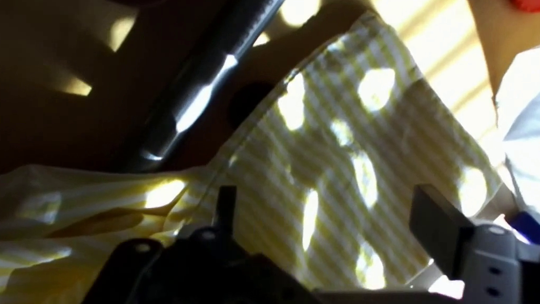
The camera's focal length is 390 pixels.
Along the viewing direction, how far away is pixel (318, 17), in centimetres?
Approximately 18.7 cm
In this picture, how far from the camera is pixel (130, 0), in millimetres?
Approximately 157 mm
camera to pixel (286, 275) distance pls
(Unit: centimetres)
Approximately 9.3 cm
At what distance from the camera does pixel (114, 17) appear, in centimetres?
Approximately 16.2 cm
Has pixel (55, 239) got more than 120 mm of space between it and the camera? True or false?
True
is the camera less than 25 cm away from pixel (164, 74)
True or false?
True
